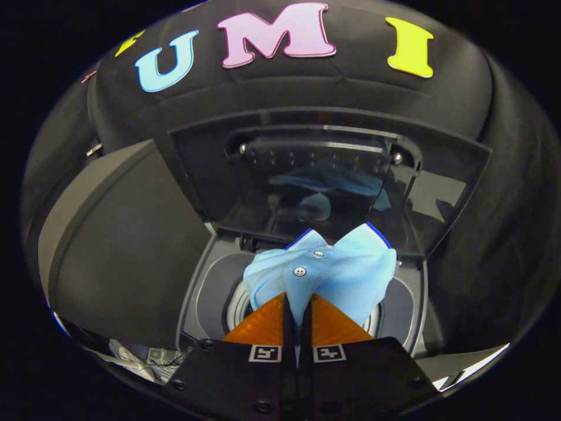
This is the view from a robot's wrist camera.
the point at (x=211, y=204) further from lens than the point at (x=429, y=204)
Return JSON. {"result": true}
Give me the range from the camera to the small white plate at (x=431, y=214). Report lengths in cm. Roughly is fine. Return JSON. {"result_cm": null}
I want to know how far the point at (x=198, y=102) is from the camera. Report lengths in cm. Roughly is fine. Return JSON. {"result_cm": 59}
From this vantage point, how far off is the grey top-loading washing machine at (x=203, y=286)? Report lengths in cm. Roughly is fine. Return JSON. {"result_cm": 29}
